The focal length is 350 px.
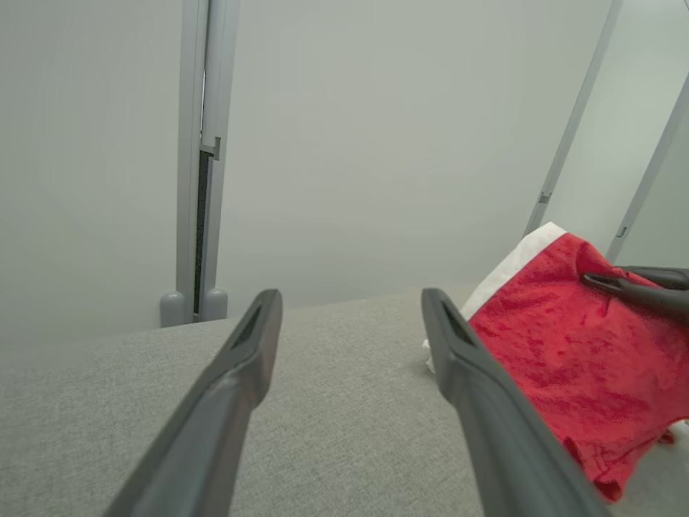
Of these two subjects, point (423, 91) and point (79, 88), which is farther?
point (423, 91)

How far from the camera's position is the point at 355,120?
0.67 m

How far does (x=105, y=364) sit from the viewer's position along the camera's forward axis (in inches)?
10.23

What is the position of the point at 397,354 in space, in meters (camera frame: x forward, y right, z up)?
(0.326, 0.050, -0.090)

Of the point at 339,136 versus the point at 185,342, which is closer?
the point at 185,342

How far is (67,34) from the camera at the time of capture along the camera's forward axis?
1.378 ft

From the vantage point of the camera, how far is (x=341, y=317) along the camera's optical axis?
39.3 cm

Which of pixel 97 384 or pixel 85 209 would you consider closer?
pixel 97 384

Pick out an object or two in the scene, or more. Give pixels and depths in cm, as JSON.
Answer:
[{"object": "grey upright post", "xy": [189, 182], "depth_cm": 56.5}]

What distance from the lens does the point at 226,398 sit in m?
0.07

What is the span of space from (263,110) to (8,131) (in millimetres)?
324

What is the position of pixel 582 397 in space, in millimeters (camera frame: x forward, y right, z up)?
(236, 168, -98)

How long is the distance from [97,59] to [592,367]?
0.62 metres

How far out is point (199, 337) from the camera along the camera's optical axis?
0.31m

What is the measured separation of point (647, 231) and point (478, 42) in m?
0.75

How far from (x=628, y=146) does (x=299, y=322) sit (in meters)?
1.28

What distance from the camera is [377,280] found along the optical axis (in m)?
0.88

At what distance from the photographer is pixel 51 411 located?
8.19 inches
